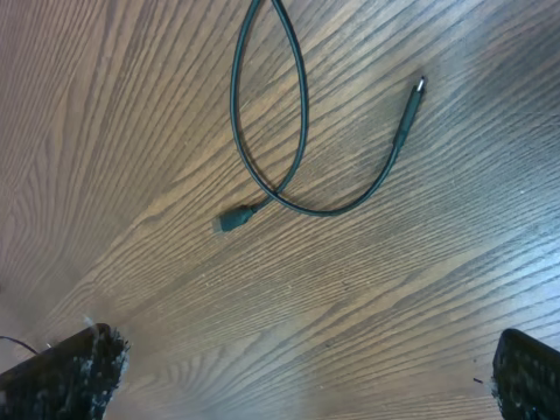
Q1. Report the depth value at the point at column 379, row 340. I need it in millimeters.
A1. 308

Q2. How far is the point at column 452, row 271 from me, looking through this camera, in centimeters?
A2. 24.6

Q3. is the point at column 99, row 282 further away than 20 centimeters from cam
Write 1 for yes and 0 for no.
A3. 1

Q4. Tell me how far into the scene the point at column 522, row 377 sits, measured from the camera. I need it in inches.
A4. 3.2

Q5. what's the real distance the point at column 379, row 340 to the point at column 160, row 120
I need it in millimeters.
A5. 253

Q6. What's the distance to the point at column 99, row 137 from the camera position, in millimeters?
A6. 358

